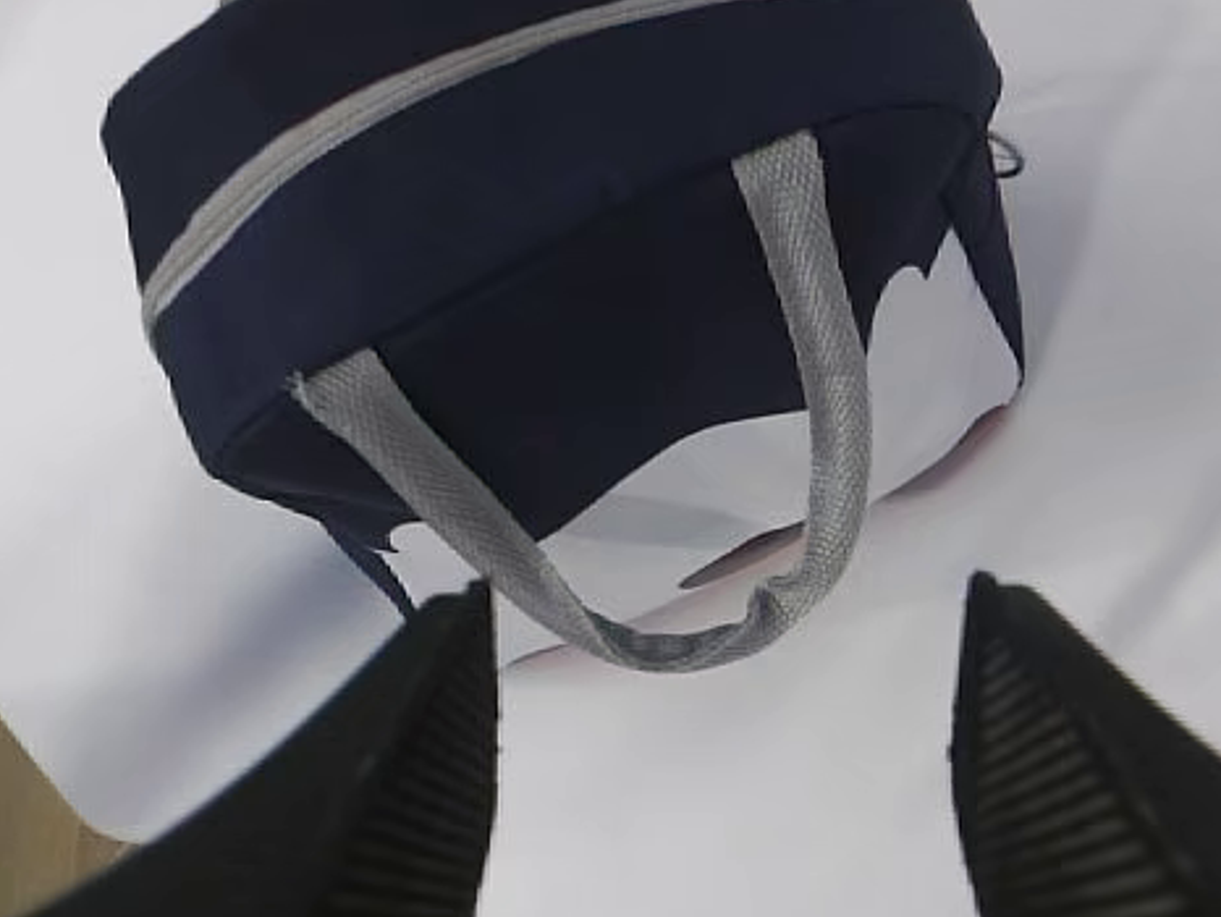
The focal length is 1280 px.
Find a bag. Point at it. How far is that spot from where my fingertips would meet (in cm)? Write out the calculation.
Where the fingertips would meet: pixel (719, 669), depth: about 12.1 cm
Bag: pixel (535, 197), depth: about 28.2 cm
Ahead = object depth - fingertip depth = 28.2 - 12.1 = 16.1 cm
Right of the fingertips: about -4.2 cm
Down from the fingertips: about -7.0 cm
Distance = sqrt(ahead^2 + right^2 + down^2) = sqrt(16.1^2 + (-4.2)^2 + (-7.0)^2) = 18.1 cm
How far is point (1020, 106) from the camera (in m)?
0.52
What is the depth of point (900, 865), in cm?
42.0
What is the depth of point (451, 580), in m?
0.40
